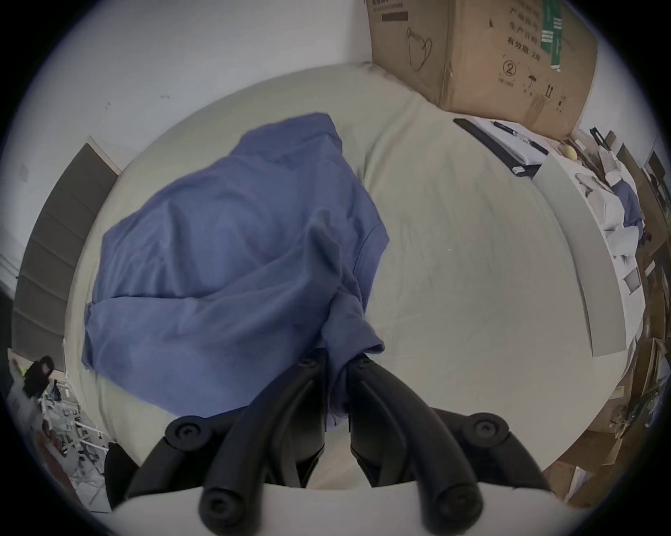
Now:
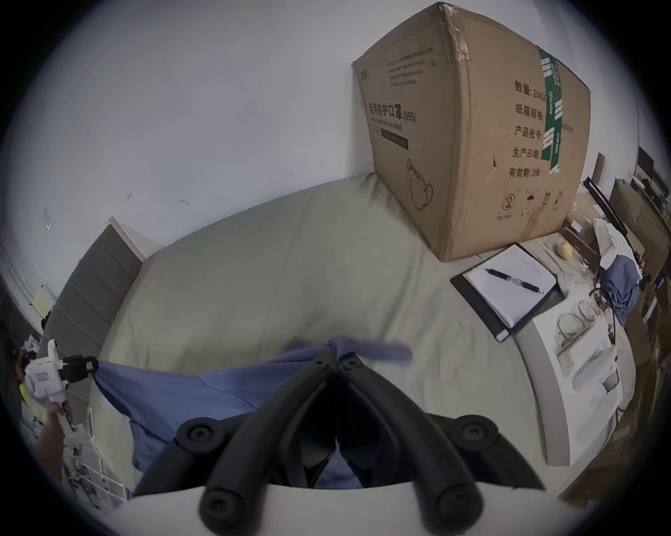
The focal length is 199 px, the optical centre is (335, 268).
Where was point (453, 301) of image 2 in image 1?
[457, 131]
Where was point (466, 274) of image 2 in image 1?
[469, 118]
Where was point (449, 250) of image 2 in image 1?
[450, 97]
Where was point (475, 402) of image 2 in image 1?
[506, 223]
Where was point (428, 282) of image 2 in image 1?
[428, 115]
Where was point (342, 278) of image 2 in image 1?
[330, 107]
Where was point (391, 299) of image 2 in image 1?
[387, 118]
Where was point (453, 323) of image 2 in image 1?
[461, 144]
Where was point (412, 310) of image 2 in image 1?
[411, 127]
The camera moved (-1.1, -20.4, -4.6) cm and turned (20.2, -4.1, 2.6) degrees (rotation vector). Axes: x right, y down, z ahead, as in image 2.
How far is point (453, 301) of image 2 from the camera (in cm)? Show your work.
In image 1: (457, 131)
Lens distortion: too large to triangulate
Depth ≈ 33.1 cm
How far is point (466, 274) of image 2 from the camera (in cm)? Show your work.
In image 1: (469, 118)
Lens distortion: too large to triangulate
Depth ≈ 35.6 cm
